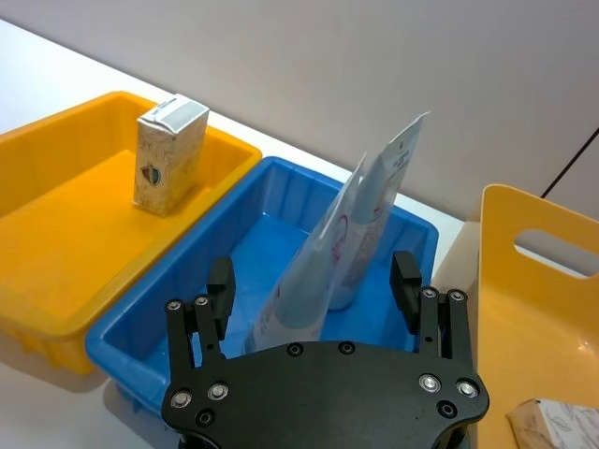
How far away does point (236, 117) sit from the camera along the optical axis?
52.1cm

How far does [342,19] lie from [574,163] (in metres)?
0.300

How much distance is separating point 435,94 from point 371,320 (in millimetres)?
259

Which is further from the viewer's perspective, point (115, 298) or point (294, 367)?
point (115, 298)

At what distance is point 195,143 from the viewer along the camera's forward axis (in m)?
0.331

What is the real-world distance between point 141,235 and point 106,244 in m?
0.030

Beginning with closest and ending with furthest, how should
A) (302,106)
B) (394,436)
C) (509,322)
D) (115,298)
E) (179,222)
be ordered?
(394,436) → (115,298) → (179,222) → (509,322) → (302,106)

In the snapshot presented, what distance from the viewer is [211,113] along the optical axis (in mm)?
525

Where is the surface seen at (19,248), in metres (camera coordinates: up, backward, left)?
(-0.020, -0.292, 0.226)

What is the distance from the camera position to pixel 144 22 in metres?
0.484

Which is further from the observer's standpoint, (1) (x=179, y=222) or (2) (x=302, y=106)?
(2) (x=302, y=106)

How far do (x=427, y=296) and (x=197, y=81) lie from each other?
18.45 inches

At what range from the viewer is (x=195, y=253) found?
261 millimetres

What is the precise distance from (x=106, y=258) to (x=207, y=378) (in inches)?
9.39

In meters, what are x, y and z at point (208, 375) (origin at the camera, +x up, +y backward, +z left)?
(-0.047, -0.112, 0.028)

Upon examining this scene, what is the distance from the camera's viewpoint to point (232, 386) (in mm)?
107

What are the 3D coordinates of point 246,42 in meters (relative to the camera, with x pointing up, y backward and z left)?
(0.219, -0.443, 0.066)

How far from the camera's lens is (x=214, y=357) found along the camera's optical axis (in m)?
0.129

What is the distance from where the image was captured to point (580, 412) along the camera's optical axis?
0.899 ft

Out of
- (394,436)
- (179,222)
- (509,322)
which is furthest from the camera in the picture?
(509,322)

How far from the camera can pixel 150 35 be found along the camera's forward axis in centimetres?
49.2

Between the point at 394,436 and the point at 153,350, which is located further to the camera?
the point at 153,350

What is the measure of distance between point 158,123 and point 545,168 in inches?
16.17
